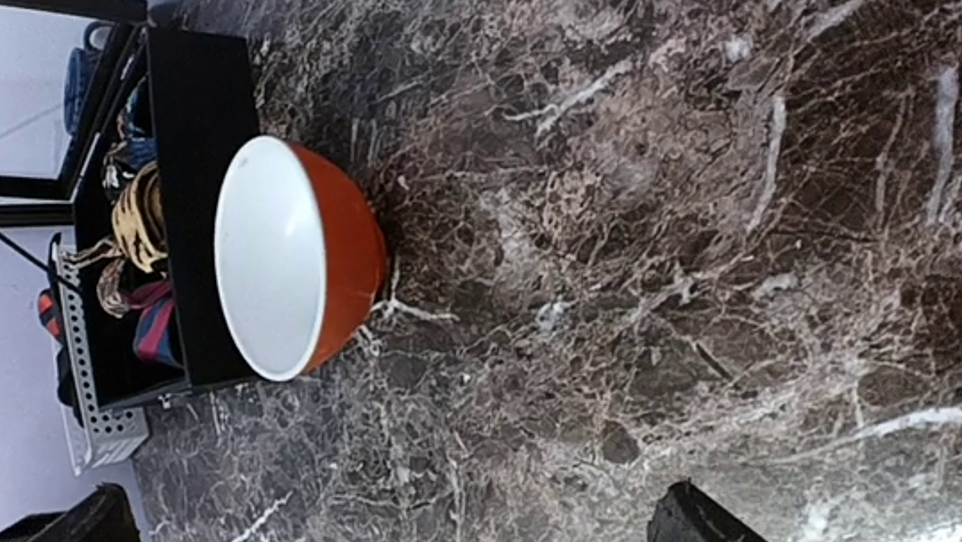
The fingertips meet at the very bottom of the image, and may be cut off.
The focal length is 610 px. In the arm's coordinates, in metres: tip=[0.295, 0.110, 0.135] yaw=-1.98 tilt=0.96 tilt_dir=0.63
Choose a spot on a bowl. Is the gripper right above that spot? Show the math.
Bowl: pixel (299, 247)
Spot straight below the gripper: (708, 375)
Offset right in the picture ~ -0.217 m
Offset up in the picture ~ 0.033 m
Picture right, in the arm's axes = (cos(yaw), sin(yaw)) = (cos(-1.98), sin(-1.98)) = (-0.398, -0.917)
Picture up, in the arm's axes = (-sin(yaw), cos(yaw)) = (0.917, -0.398)
Move = offset right * picture right + offset up * picture up = -0.217 * (-0.398, -0.917) + 0.033 * (0.917, -0.398) = (0.117, 0.186) m
New position = tip + move = (0.295, 0.110) + (0.117, 0.186) = (0.412, 0.296) m
Distance to move = sqrt(0.117**2 + 0.186**2) = 0.220 m
Lined up (within 0.02 m)? 0.220 >= 0.02, so no
